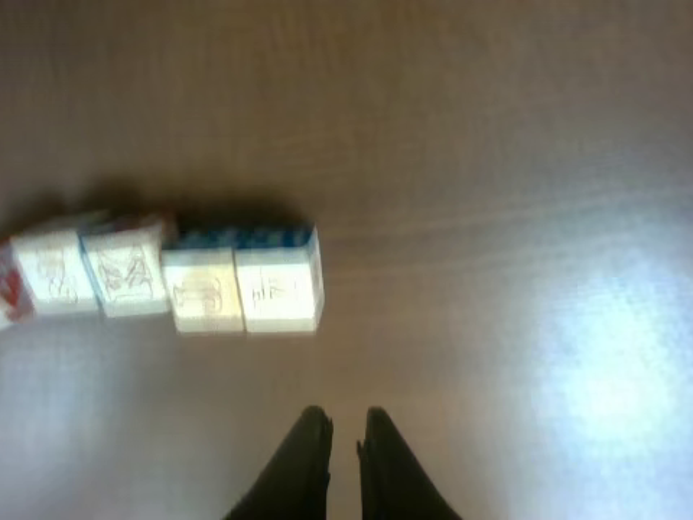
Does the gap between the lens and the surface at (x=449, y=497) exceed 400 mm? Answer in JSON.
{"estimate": false}
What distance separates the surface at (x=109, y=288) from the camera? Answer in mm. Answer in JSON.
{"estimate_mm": 186}
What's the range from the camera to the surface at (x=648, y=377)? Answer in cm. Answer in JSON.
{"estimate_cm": 21.7}
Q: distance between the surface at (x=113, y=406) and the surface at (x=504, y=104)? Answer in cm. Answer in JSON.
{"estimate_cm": 24.2}
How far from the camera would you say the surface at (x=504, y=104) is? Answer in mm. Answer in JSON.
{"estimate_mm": 176}
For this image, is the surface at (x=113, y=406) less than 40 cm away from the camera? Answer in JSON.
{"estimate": true}
